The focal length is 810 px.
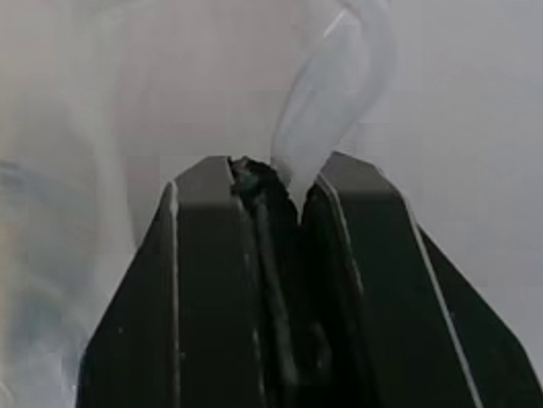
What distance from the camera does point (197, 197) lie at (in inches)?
2.75

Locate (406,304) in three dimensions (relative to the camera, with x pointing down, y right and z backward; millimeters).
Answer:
(8, 10, -63)

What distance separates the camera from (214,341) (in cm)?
6.2

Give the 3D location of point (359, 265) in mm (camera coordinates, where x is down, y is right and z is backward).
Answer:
(5, 7, -64)

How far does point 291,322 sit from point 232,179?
14 millimetres

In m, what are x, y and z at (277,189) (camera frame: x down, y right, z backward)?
(-0.001, 0.000, -0.073)

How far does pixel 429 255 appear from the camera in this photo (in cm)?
6.6

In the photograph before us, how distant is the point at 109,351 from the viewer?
0.061 m

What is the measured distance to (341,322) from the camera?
0.064 meters

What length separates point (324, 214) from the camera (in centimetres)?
6.6

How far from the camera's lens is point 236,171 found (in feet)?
0.242

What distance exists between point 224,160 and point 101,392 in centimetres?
2.6

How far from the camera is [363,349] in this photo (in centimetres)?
6.2

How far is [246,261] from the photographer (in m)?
0.065
